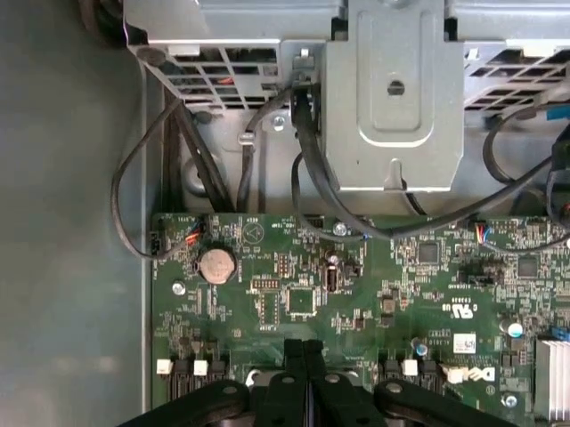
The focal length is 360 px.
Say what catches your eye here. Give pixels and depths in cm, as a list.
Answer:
- green motherboard (356, 294): 20.7 cm
- grey drive cage (392, 88): 12.3 cm

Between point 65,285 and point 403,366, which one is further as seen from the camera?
point 403,366

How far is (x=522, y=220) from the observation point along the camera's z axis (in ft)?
0.670

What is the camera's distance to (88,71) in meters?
0.146

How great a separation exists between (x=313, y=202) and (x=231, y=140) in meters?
0.066

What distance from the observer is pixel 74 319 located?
0.138 meters

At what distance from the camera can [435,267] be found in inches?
8.09

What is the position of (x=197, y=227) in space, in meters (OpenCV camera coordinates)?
(-0.046, 0.005, 0.190)

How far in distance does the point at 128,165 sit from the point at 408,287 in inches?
6.65

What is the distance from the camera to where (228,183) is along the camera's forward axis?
22.5 centimetres

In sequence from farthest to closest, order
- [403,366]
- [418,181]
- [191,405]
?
[403,366] > [418,181] > [191,405]

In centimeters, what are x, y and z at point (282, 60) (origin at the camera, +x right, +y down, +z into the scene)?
(0.0, -6.3, 14.3)

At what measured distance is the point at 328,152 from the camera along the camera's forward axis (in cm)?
12.5

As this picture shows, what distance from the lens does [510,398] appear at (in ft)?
0.669

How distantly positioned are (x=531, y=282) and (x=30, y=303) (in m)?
0.245

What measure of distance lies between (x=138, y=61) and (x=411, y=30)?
5.69 inches

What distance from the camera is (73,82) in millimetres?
136

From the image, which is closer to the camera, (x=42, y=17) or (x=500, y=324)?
(x=42, y=17)
